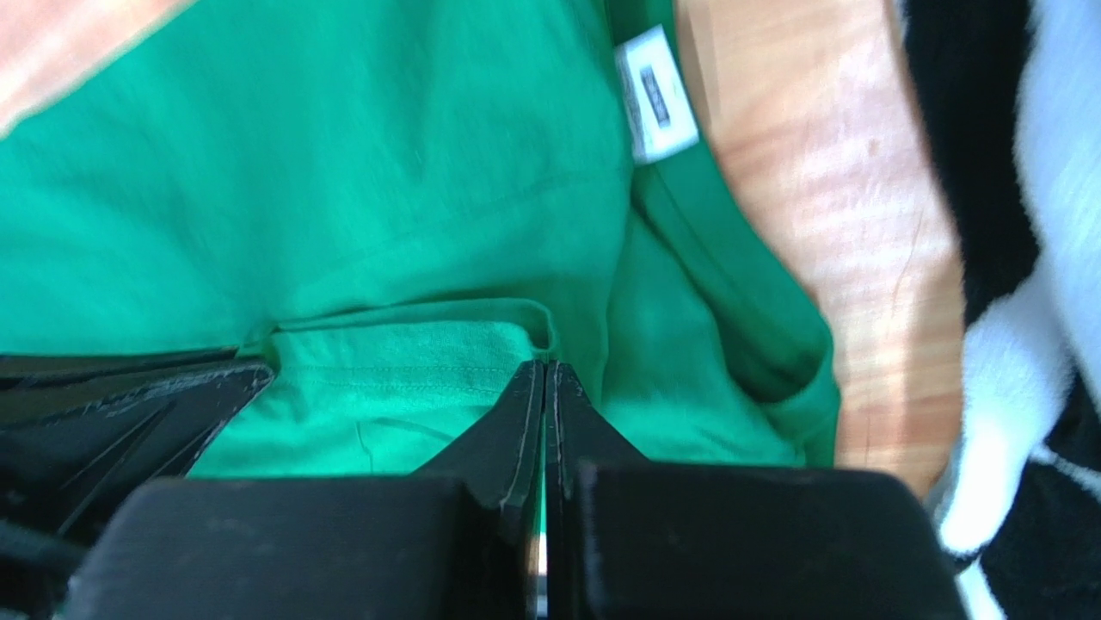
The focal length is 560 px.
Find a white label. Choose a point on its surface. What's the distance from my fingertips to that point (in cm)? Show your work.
Where the fingertips would meet: at (541, 372), depth ≈ 14.9 cm
White label: at (655, 96), depth ≈ 15.5 cm
Ahead = object depth - fingertip depth = 15.5 - 14.9 = 0.6 cm
Right of the fingertips ≈ 3.2 cm
Down from the fingertips ≈ -7.7 cm
Distance = sqrt(ahead^2 + right^2 + down^2) = sqrt(0.6^2 + 3.2^2 + (-7.7)^2) = 8.4 cm
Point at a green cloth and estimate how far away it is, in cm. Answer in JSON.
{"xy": [334, 190], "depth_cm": 20.0}
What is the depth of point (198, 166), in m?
0.23
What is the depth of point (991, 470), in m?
0.14
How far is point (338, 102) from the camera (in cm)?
18.8
